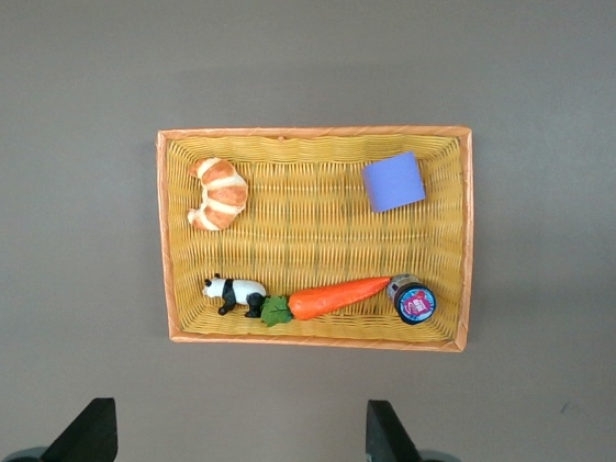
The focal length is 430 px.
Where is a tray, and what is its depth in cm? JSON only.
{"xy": [306, 232], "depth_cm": 60.7}
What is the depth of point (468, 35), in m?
0.554
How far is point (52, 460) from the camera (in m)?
0.115
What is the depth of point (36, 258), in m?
0.660
